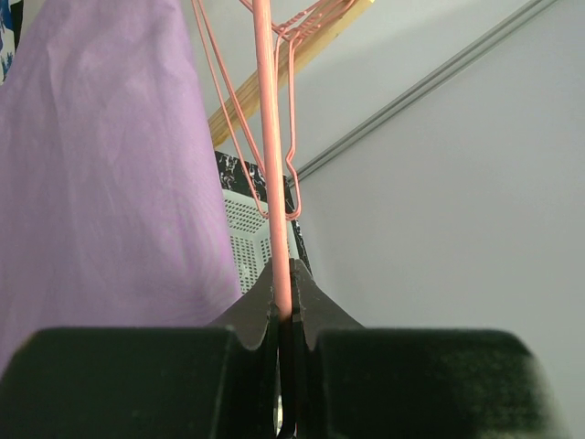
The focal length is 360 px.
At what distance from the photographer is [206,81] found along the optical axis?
2.533 feet

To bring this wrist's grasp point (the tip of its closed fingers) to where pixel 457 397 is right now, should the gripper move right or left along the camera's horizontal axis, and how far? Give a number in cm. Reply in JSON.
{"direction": "right", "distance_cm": 1.6}

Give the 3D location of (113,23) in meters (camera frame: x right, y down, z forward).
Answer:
(-0.107, -0.118, 0.209)

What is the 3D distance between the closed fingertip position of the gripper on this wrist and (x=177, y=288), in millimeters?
54

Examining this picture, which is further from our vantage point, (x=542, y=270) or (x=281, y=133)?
(x=281, y=133)

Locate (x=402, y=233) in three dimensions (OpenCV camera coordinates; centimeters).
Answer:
(28.0, 2.8, 91.9)

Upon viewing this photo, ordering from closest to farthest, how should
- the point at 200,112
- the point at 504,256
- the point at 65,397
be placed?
the point at 65,397 < the point at 200,112 < the point at 504,256

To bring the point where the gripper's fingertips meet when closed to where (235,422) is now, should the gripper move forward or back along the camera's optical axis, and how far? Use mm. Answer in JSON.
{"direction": "back", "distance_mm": 108}

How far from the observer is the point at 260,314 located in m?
0.087

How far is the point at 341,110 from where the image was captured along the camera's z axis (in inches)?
37.89

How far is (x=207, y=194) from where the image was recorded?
0.572ft

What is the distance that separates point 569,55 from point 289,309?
93.7 cm

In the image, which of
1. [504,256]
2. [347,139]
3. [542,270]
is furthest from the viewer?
[347,139]

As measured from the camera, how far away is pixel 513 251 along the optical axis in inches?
29.39

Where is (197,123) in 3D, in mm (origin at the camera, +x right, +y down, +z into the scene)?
(-50, -52, 186)

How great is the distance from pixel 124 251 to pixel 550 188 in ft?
2.688

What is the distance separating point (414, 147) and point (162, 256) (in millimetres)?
882

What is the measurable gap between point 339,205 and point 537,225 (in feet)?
1.654

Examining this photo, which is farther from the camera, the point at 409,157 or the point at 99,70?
the point at 409,157

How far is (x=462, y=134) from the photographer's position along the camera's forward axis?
0.858 metres

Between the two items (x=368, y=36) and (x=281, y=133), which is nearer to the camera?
(x=368, y=36)

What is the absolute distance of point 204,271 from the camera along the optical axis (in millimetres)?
163

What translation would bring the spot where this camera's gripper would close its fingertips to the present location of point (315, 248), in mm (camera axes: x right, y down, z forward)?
(69, 59, 949)

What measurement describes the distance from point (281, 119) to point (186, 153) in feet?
2.636

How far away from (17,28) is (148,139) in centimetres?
43.8

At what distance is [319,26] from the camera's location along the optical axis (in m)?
0.421

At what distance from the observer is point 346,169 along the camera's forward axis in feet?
3.513
